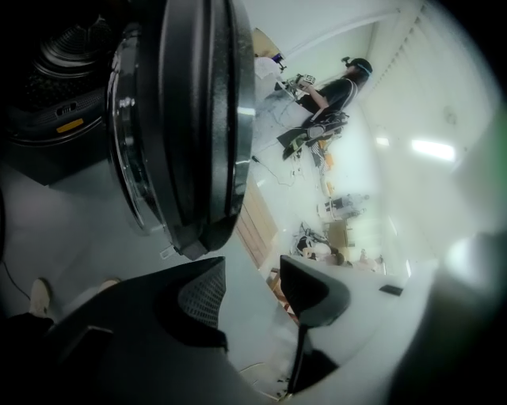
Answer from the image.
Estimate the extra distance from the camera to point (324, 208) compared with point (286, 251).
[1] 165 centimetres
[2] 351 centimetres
[1] 165 centimetres
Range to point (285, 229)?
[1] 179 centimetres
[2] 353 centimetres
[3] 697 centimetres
[1] 179 centimetres
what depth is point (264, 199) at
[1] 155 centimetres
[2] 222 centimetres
[1] 155 centimetres
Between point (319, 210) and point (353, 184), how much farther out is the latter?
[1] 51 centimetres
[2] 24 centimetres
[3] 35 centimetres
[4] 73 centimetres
[1] 51 centimetres
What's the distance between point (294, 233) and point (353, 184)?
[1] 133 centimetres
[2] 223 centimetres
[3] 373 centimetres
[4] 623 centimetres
[3] 373 centimetres
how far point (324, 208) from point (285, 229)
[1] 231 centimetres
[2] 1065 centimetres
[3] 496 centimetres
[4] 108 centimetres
[1] 231 centimetres
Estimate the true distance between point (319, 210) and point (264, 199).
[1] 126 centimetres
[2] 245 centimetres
[2] 245 centimetres
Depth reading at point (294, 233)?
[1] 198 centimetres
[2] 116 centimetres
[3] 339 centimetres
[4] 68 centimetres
[1] 198 centimetres
